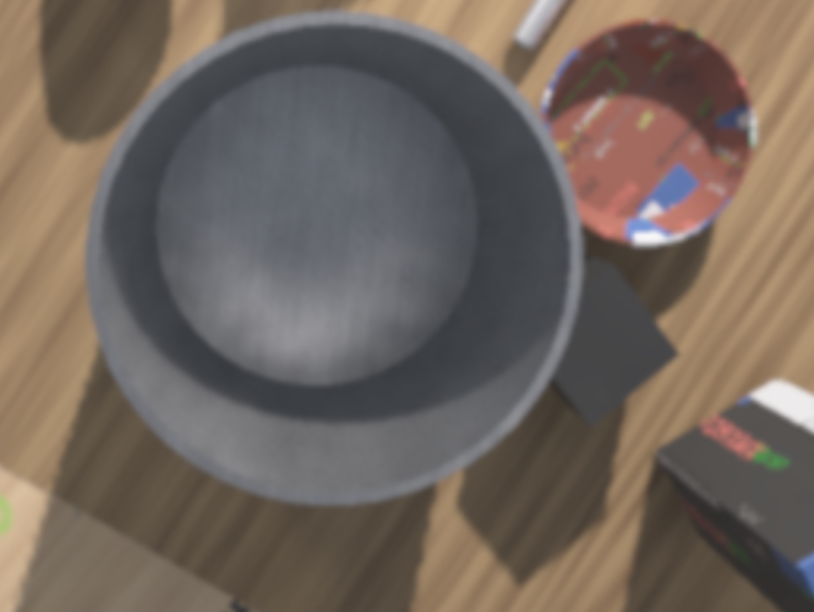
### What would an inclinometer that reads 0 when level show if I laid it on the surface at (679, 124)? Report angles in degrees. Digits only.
0

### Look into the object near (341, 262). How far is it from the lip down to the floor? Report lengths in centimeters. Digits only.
8.2

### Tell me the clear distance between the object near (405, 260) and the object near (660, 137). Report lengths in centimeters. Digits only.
1.5

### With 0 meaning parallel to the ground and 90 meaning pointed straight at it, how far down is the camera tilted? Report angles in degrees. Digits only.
78

